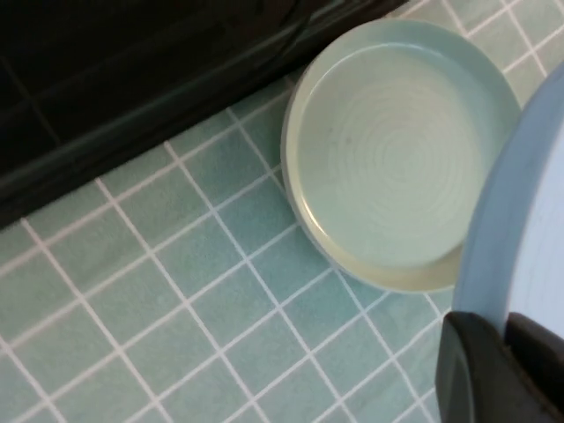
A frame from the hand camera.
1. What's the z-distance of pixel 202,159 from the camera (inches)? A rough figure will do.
About 13 in
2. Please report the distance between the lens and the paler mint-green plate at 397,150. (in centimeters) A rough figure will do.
About 37 cm
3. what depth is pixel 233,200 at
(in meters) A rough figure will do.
About 0.33 m
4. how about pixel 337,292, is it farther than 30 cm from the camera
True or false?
True
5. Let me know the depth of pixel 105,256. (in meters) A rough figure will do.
About 0.30 m
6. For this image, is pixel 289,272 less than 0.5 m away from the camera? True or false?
True
